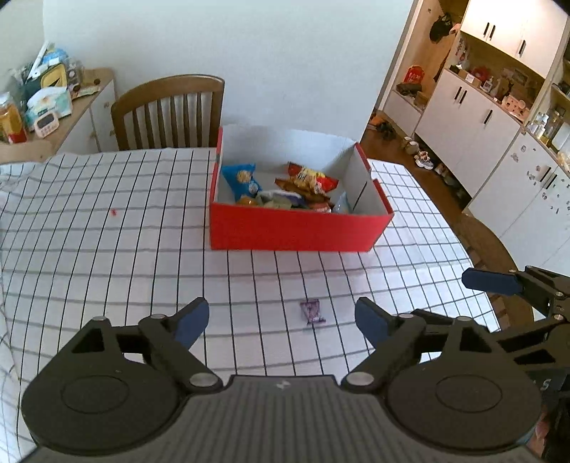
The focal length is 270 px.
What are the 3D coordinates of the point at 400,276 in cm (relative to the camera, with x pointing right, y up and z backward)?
(22.0, -7.4, -45.6)

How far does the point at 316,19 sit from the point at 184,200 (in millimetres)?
986

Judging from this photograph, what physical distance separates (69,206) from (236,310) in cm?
40.1

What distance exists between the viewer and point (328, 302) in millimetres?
399

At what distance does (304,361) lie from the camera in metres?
0.334

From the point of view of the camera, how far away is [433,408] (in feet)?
0.141

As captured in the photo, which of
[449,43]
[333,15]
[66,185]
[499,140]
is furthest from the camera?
[449,43]

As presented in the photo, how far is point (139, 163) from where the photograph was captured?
20.19 inches

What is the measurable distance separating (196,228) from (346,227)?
0.246m

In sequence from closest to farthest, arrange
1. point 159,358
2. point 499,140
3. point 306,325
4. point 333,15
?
point 159,358, point 306,325, point 333,15, point 499,140

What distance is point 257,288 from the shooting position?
0.393 m

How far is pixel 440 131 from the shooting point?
206.7 cm

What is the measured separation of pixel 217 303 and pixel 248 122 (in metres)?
1.079

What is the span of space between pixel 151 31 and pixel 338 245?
1.075 metres

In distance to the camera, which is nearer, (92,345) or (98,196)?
(92,345)

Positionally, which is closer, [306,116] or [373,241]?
[373,241]

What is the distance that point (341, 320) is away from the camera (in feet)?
1.256

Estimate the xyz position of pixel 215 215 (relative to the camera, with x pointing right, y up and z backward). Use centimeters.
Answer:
(-9.0, 2.9, -35.2)

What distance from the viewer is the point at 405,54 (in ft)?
7.405

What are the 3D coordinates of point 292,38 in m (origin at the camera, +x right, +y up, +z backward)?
(0.044, 0.845, -0.905)

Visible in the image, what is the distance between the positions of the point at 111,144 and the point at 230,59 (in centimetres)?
61.2

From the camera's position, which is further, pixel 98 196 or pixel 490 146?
pixel 490 146

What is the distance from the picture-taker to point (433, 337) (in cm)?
7.9
